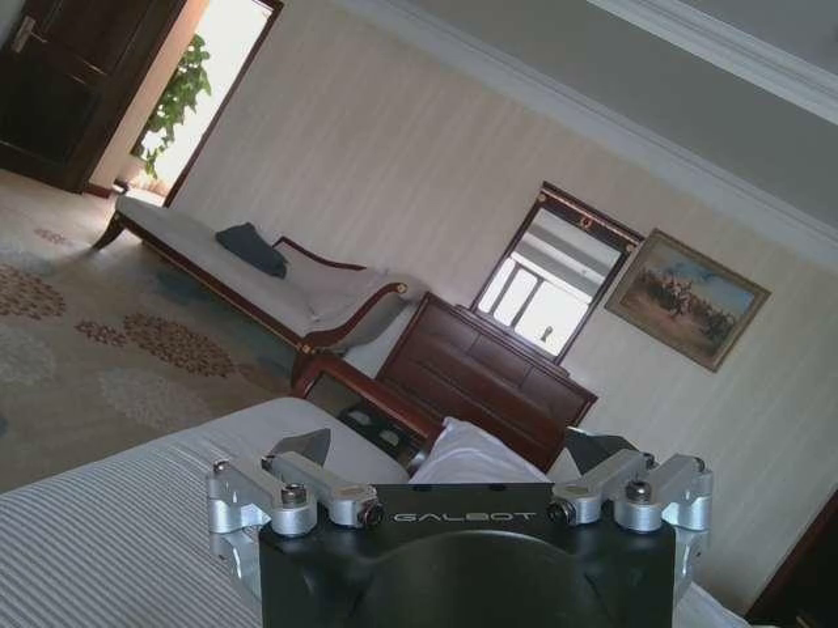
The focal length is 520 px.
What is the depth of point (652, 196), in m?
3.276
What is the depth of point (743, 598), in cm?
317.0
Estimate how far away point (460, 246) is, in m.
3.477
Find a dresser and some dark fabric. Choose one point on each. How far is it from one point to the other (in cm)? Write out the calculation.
Dresser: at (458, 366), depth ~ 300.6 cm
Dark fabric: at (240, 238), depth ~ 335.5 cm
Gap in the image plane ~ 160.7 cm
Depth gap = 335.5 - 300.6 = 34.9 cm
Distance = sqrt(gap in the image plane**2 + depth gap**2) = sqrt(160.7**2 + 34.9**2) = 164.4 cm
